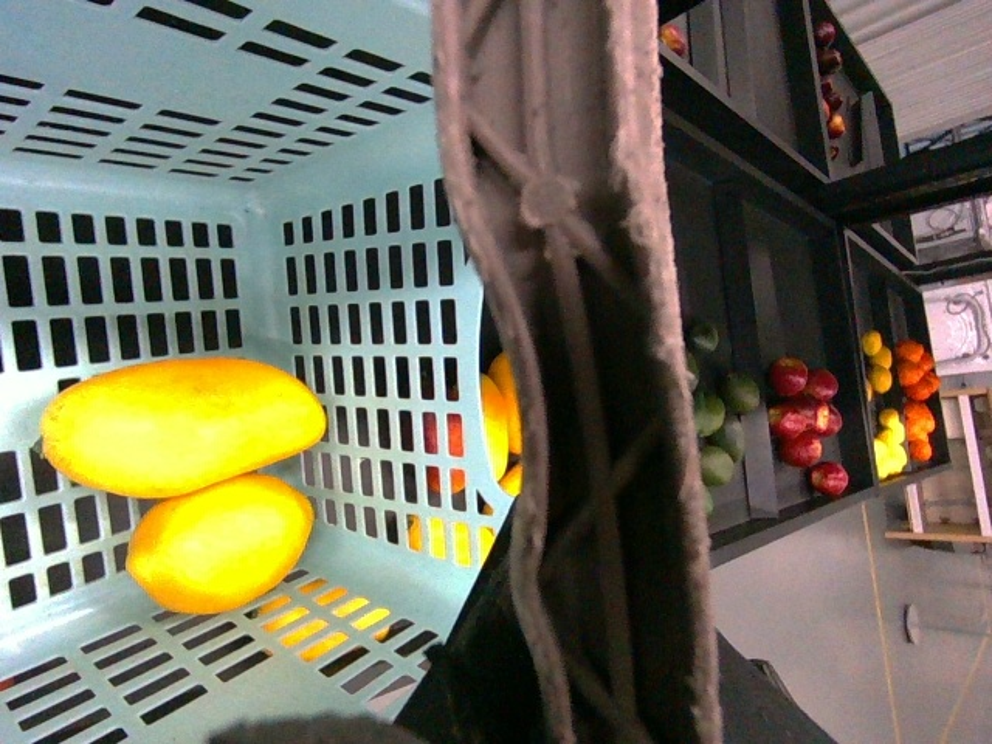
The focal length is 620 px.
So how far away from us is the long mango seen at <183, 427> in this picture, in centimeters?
26.1 cm.
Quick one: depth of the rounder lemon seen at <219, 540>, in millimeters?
277 mm.
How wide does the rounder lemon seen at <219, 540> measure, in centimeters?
5.8 cm.
